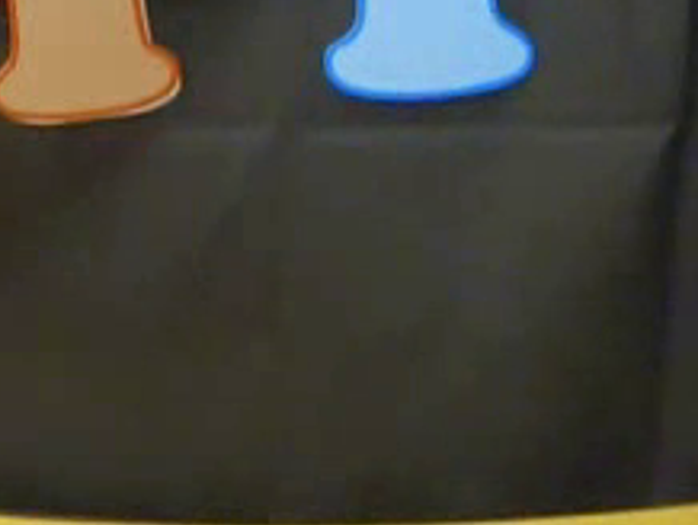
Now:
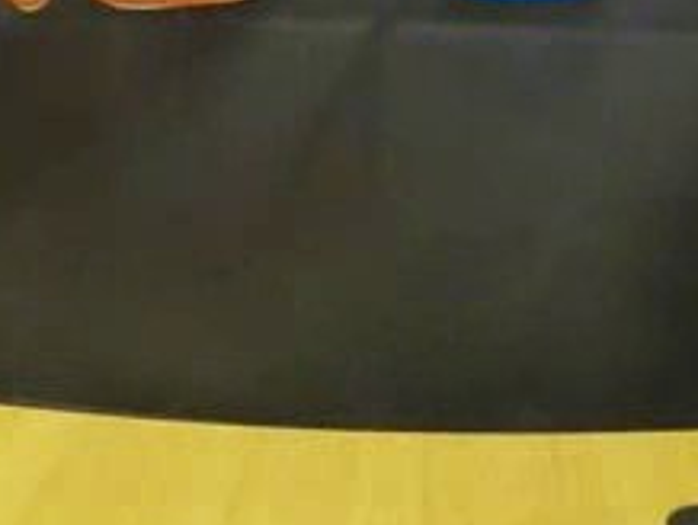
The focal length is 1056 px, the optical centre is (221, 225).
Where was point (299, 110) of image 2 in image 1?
[204, 217]
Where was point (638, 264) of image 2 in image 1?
[549, 355]
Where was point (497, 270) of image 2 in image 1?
[408, 367]
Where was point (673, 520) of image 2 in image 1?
out of view
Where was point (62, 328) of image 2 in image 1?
out of view
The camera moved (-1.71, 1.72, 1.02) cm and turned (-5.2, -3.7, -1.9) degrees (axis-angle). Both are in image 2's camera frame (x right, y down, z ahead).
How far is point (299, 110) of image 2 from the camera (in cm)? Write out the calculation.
Same point in image 1: (204, 217)
Lens distortion: too large to triangulate
Estimated depth ≈ 72.6 cm
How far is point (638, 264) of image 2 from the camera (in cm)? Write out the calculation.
Same point in image 1: (549, 355)
Lens distortion: too large to triangulate
Estimated depth ≈ 72.8 cm
